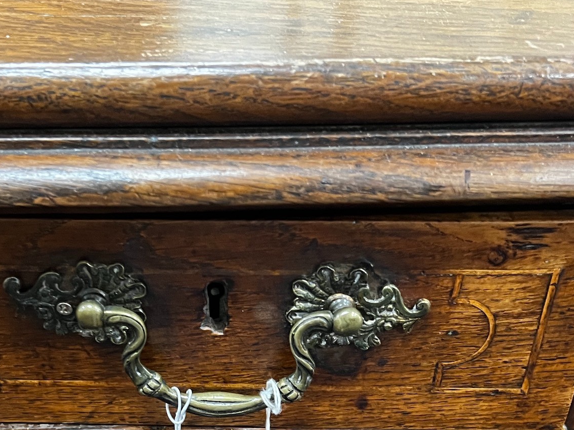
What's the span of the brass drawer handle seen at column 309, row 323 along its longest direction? Around 12.3 cm long.
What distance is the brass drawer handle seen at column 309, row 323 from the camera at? Its depth is about 34.7 cm.
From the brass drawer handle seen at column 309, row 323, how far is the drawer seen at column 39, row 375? 9.0 cm or so.
